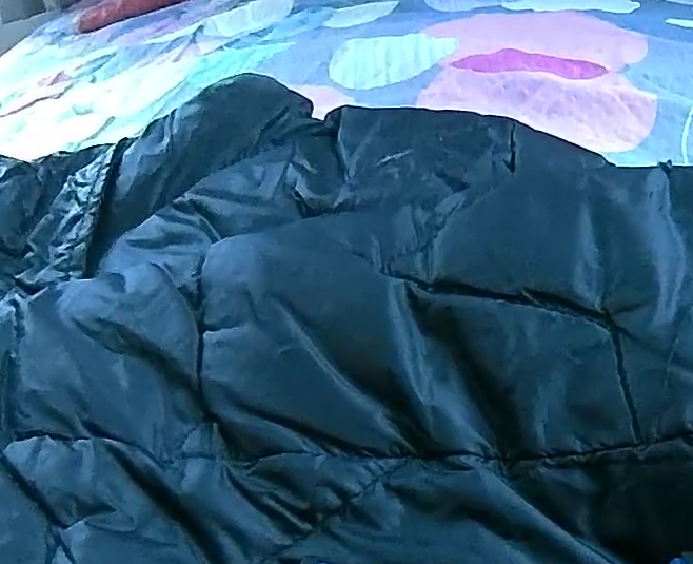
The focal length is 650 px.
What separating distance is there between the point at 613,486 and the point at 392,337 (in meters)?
0.059

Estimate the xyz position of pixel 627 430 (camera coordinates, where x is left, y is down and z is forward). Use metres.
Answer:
(-0.054, 0.028, 0.115)

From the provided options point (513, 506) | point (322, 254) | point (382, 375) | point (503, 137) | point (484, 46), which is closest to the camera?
point (513, 506)

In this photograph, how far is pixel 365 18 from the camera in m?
0.526

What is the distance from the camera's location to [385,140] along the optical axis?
0.229 metres

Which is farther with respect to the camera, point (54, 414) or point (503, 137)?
point (503, 137)

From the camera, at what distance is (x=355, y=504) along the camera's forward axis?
125mm

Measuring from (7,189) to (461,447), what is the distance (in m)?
0.253

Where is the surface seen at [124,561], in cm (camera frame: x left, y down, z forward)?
(5.0, 5.6, 12.4)

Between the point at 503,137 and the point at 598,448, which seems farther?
the point at 503,137

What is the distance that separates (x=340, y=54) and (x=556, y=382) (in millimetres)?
356

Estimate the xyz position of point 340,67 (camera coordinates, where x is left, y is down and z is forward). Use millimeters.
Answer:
(9, -137, 400)

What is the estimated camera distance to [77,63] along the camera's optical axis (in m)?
0.785

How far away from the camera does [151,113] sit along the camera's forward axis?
0.434 m

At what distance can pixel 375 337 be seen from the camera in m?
0.148

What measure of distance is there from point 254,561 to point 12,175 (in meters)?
0.246

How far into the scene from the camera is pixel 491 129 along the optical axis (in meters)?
0.222

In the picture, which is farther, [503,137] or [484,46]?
[484,46]

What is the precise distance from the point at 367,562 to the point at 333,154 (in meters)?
0.153

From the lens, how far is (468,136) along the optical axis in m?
0.219

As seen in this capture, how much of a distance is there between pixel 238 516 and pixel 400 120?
16.2cm

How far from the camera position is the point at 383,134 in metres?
0.233

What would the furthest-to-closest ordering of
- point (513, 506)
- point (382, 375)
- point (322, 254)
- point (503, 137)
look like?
1. point (503, 137)
2. point (322, 254)
3. point (382, 375)
4. point (513, 506)
